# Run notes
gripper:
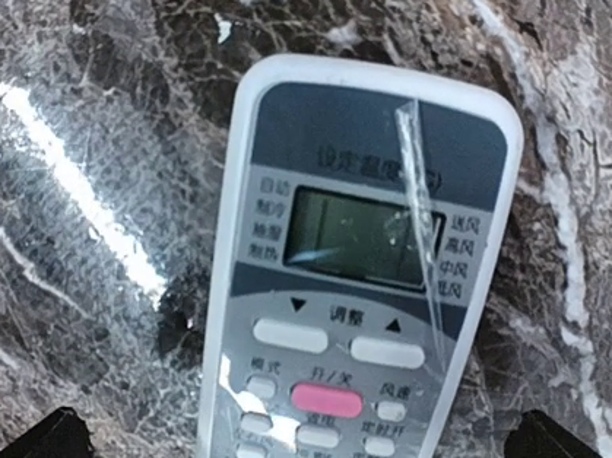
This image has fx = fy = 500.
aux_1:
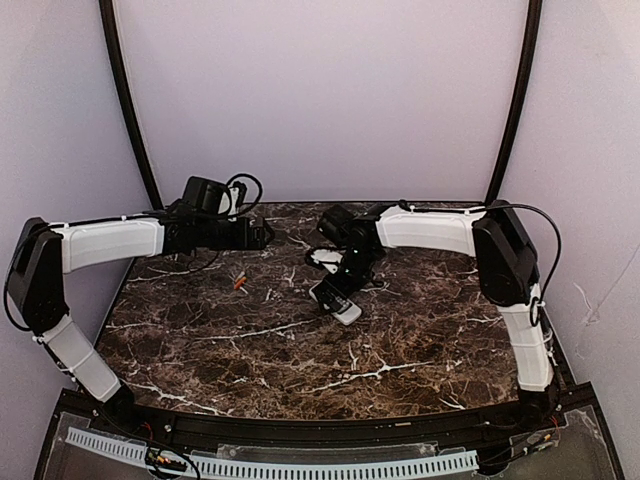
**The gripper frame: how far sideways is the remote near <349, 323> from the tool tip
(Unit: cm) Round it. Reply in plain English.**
1 cm to the right or so.

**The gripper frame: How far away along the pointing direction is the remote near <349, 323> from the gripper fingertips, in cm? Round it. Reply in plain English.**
About 1 cm along the axis.

